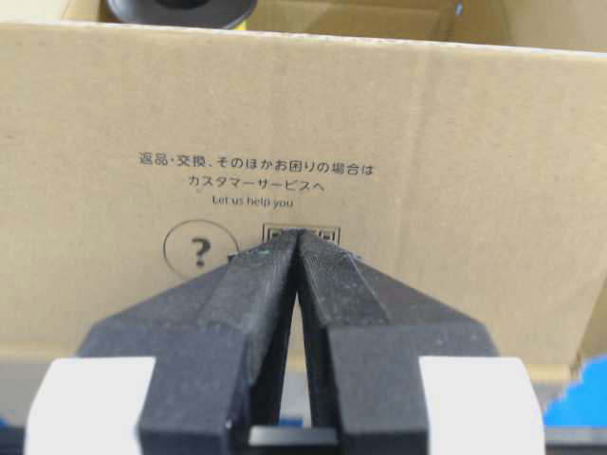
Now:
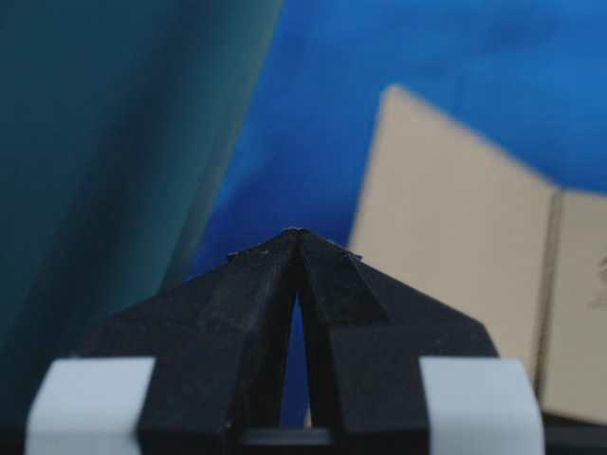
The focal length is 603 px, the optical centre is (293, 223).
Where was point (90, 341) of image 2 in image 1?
on the gripper
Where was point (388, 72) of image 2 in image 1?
out of view
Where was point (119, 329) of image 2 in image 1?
on the gripper
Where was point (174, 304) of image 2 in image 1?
on the gripper
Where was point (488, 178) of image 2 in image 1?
out of view
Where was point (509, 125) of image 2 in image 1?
out of view
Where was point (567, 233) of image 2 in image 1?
out of view
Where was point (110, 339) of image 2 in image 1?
on the gripper
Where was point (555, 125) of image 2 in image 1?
out of view
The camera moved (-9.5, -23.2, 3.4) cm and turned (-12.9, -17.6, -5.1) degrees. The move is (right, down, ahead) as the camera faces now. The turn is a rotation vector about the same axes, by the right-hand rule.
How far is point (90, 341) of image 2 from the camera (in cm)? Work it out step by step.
Same point in image 1: it moves with the camera, so can't triangulate
Depth ≈ 7.5 cm
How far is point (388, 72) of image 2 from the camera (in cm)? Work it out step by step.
Same point in image 1: out of view, so can't triangulate
Depth ≈ 44.6 cm
